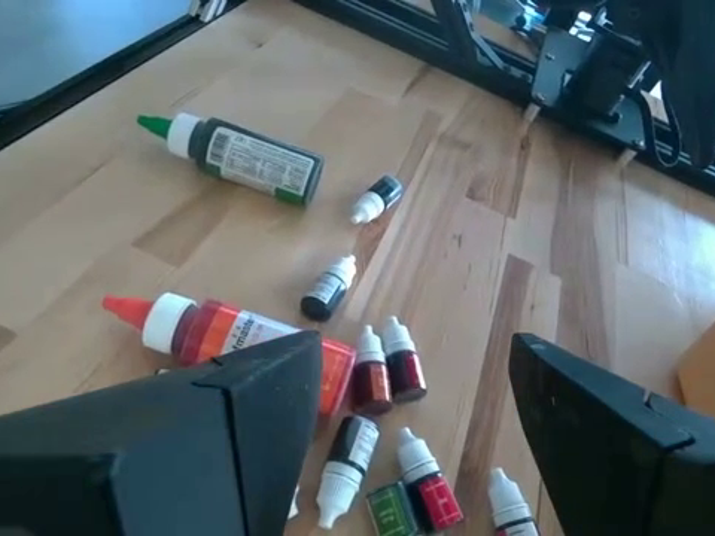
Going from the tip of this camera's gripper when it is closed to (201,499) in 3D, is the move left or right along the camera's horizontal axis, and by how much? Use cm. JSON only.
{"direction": "left", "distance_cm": 3.1}

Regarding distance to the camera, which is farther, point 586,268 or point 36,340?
point 586,268

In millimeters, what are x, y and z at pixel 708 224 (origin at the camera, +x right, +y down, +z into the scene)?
(339, -43, 448)

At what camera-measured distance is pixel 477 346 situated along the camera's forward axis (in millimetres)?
292

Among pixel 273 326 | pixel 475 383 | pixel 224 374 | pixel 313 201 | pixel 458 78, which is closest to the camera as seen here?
pixel 224 374

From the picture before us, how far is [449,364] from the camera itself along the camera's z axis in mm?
279

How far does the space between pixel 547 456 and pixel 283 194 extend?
25.2cm

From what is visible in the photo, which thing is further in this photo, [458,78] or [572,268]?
[458,78]

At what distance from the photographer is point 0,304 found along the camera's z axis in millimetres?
236

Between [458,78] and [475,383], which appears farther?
[458,78]

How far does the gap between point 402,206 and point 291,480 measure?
287mm

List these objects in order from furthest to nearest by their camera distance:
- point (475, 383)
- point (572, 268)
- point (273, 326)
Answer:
point (572, 268) → point (475, 383) → point (273, 326)

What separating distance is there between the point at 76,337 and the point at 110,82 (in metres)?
0.213

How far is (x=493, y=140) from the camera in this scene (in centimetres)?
43.9

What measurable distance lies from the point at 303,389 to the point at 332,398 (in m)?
0.138

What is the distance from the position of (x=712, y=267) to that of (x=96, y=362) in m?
0.470

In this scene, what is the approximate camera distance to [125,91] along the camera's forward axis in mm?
353

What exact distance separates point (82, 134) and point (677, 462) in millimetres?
356

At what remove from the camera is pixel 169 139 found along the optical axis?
30.3cm

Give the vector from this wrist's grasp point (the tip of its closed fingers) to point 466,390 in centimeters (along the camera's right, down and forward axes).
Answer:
(4.7, 5.1, 16.2)

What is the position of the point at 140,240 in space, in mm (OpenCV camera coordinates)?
(-123, -16, 278)

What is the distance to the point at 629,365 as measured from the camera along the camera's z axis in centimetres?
31.3

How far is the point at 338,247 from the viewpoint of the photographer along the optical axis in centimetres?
31.3

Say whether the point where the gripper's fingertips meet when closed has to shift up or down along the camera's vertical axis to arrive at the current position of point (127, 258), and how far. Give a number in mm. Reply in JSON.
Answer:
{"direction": "up", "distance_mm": 24}

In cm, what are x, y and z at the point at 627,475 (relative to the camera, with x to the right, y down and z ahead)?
(3.7, 2.8, 6.3)

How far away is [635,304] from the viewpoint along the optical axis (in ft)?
1.155

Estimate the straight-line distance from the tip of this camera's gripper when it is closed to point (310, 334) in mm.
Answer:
26
